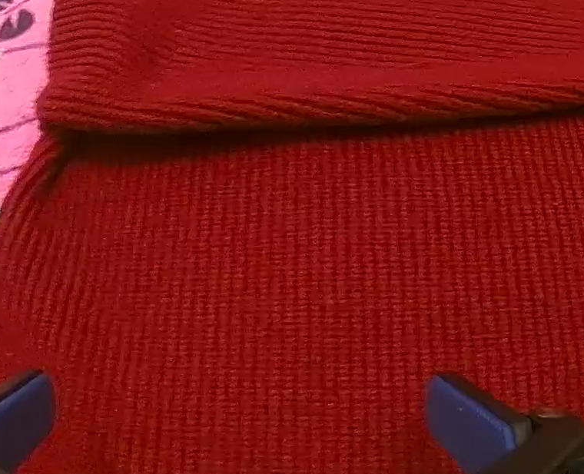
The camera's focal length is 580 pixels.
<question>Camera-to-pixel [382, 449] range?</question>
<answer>It's about 7.4 in away.</answer>
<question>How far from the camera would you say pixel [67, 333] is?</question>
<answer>I'd say 8.3 in.</answer>
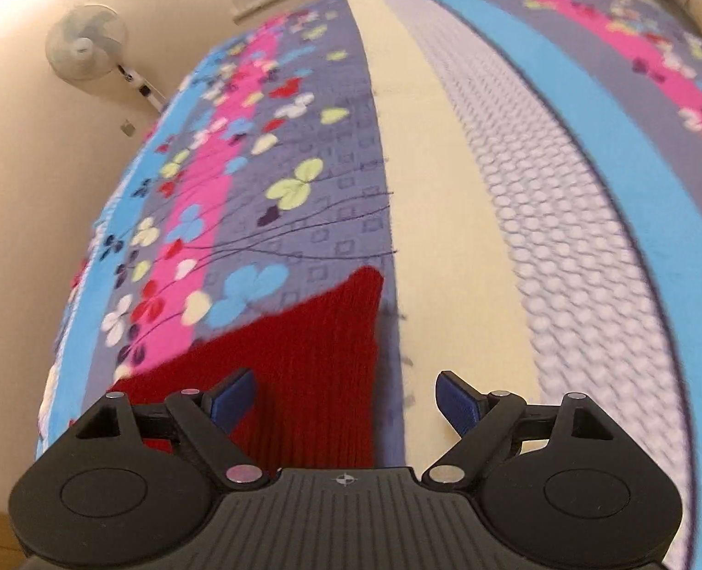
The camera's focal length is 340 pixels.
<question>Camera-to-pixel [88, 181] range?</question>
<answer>It's about 47.5 in away.</answer>
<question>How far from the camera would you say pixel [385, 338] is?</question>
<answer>I'd say 9.4 in.</answer>
